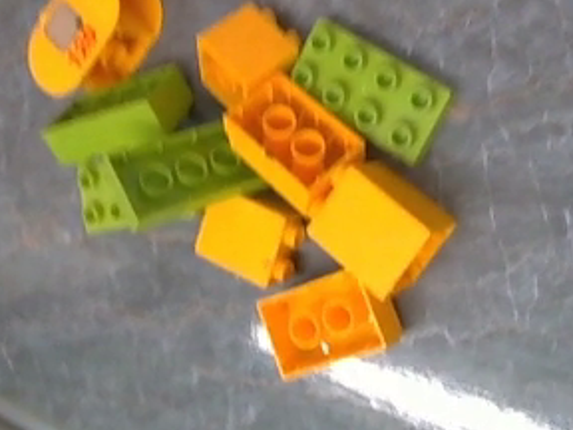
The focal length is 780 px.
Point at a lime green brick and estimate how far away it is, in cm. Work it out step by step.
Location: (144, 188)
Endpoints: (156, 142), (178, 218)
Size in the image = √((178 - 156)² + (218 - 142)²) = 79 px
True size ≈ 3.3 cm
Distance = focal length × true size / size in the image = 780 × 3.3 / 79 = 32.6 cm
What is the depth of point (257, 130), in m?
0.314
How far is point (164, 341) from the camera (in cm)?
36.3
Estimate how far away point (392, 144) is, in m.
0.294
